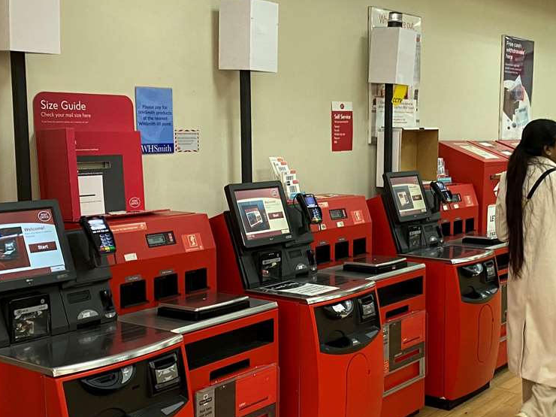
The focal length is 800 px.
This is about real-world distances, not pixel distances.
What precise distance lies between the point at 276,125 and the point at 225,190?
2.69ft

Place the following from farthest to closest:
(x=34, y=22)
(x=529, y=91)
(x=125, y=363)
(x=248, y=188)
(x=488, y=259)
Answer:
1. (x=529, y=91)
2. (x=488, y=259)
3. (x=248, y=188)
4. (x=34, y=22)
5. (x=125, y=363)

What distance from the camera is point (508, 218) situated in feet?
12.5

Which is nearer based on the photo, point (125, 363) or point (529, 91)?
point (125, 363)

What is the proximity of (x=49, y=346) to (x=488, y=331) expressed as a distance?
275 centimetres

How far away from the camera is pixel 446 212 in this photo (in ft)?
17.0

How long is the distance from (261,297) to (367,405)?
0.72 metres

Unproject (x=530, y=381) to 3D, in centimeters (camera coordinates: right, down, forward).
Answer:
(124, 85, 381)

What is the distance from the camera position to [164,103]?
4006mm

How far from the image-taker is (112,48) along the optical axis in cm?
378

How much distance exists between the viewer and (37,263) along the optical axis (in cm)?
291

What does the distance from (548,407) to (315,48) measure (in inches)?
96.5

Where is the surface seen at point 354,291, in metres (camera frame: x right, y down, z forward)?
(0.35, 0.38, 3.63)

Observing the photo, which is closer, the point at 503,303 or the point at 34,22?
the point at 34,22

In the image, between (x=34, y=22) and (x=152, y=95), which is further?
(x=152, y=95)

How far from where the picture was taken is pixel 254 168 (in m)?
4.46

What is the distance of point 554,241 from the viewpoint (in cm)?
364

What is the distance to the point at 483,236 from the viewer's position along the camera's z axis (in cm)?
553

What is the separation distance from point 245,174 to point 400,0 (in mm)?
2068

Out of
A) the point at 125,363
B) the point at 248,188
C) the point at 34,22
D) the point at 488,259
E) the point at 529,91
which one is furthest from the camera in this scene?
the point at 529,91

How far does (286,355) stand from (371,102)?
229 centimetres

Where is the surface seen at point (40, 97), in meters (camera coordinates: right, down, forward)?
(-0.97, -0.46, 3.49)

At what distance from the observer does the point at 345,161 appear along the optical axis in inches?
202
